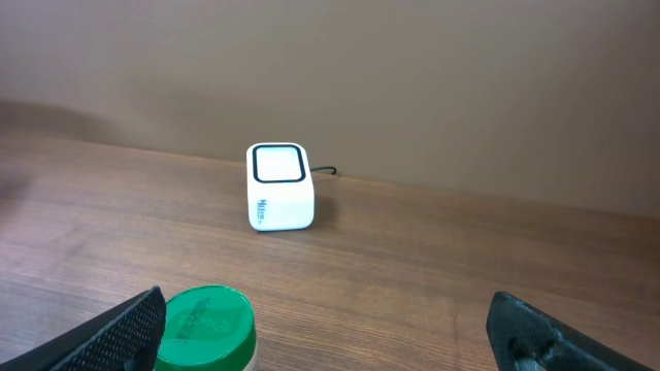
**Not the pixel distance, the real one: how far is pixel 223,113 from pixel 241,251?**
13.1 in.

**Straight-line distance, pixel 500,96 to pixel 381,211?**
10.5 in.

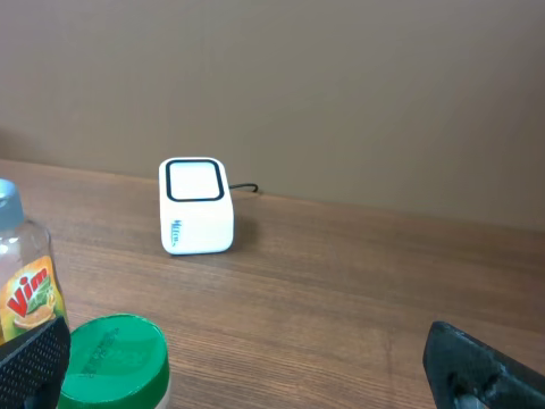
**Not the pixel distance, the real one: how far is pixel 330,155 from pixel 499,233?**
11.1 in.

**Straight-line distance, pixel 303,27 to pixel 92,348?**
19.3 in.

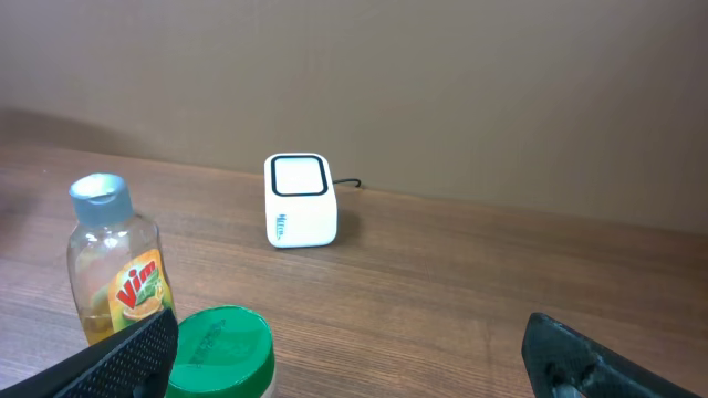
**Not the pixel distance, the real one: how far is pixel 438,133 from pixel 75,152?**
28.5 in.

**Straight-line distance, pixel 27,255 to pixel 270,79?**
16.0 in.

